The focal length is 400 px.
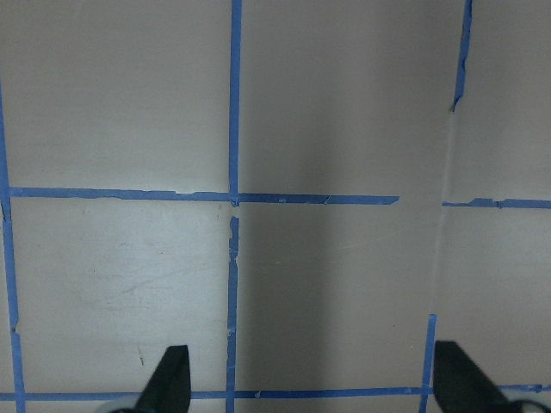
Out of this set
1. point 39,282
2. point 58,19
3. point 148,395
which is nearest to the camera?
point 148,395

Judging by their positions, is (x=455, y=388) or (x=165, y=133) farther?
(x=165, y=133)

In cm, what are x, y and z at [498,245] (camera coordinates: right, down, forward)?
(26.3, 4.5, 47.5)

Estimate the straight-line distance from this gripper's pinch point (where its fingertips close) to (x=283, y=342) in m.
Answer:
0.331

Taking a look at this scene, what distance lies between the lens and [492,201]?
0.465 meters

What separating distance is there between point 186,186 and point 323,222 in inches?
6.19

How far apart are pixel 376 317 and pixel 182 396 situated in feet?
1.250

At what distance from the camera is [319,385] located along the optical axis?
1.602ft

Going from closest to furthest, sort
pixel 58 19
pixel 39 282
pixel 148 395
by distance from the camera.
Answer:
pixel 148 395 < pixel 58 19 < pixel 39 282

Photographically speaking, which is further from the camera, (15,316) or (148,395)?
(15,316)

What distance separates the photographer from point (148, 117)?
41.8 cm

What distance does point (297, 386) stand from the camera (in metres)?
0.486

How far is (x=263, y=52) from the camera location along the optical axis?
0.416 meters

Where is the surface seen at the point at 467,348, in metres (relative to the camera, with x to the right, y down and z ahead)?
(0.235, 0.175, 0.496)

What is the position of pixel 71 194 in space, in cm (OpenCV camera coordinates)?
(-22.0, -1.5, 42.5)

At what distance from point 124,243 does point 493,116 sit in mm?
434

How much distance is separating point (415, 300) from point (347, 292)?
0.085 meters

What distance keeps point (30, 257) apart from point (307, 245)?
304mm

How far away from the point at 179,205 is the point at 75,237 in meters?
0.118

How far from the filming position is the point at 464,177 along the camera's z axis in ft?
1.499

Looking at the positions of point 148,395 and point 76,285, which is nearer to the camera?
point 148,395

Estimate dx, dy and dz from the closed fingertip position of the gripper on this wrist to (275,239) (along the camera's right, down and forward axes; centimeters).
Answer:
(-1.5, -2.2, 29.2)

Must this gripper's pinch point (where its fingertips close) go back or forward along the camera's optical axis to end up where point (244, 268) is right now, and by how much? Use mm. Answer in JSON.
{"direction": "forward", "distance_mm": 295}

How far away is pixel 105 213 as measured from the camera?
0.432 meters

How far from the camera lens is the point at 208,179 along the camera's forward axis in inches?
17.09

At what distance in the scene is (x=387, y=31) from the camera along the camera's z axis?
42.2 cm

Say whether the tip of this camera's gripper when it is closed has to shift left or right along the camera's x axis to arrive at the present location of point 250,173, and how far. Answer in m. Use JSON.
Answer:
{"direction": "left", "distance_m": 0.042}
